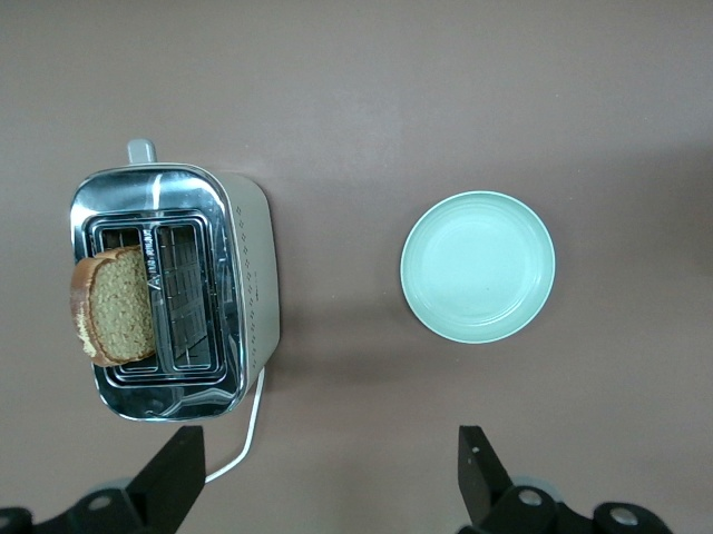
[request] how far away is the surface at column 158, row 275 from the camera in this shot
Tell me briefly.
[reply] Around 402 mm.
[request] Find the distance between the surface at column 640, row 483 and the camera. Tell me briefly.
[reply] 622 mm, roughly.
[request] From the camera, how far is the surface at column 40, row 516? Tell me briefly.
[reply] Approximately 647 mm.
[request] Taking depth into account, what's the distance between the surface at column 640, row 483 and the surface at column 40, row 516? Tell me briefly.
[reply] That's roughly 890 mm.
